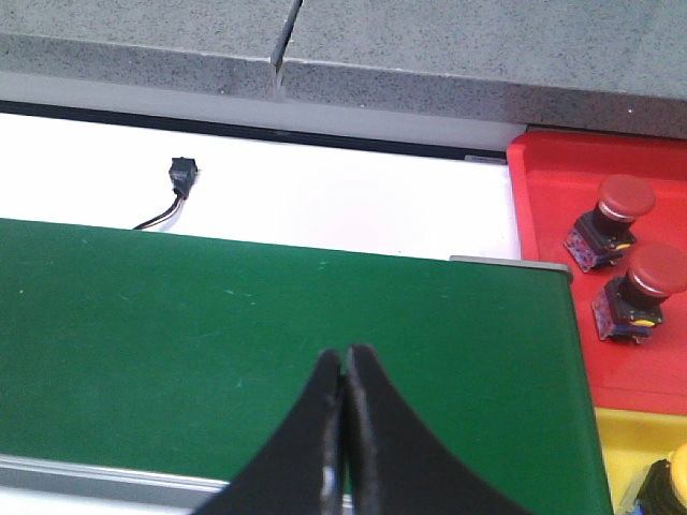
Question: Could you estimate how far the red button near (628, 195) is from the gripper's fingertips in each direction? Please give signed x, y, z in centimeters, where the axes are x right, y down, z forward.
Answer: (20.1, -6.7, 26.1)

